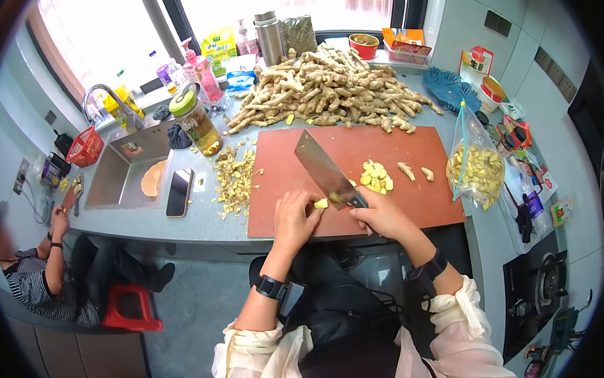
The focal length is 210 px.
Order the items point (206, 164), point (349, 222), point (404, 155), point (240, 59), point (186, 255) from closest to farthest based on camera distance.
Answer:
1. point (349, 222)
2. point (404, 155)
3. point (206, 164)
4. point (240, 59)
5. point (186, 255)

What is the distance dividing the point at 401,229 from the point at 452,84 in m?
0.739

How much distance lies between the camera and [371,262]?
1.091m

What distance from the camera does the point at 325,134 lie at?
1.816ft

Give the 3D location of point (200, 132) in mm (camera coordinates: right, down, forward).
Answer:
(-267, -147, 492)

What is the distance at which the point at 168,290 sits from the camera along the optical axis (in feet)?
3.724

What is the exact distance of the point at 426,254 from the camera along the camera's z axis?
305mm

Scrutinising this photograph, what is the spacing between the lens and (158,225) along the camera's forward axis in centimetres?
49.4

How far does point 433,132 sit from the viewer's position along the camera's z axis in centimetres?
52.5

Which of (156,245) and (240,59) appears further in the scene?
(156,245)

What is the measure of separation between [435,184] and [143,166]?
1.272 metres

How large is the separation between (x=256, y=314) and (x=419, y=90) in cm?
92.0

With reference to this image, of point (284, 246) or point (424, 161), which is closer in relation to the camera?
point (284, 246)

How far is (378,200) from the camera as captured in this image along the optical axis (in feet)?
1.172

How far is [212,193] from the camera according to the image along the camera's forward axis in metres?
0.521

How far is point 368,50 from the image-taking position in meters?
0.635

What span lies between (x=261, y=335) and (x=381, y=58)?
0.937m

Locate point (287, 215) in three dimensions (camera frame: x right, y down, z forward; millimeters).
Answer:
(-28, 50, 397)

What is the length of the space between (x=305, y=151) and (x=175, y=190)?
1.279ft

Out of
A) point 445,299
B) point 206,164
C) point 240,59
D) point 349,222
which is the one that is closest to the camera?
point 445,299

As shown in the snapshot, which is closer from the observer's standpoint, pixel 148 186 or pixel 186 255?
pixel 148 186

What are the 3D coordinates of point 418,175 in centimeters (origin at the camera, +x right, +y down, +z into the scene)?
(28.9, -3.2, 46.5)

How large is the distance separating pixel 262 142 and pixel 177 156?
29.9 cm
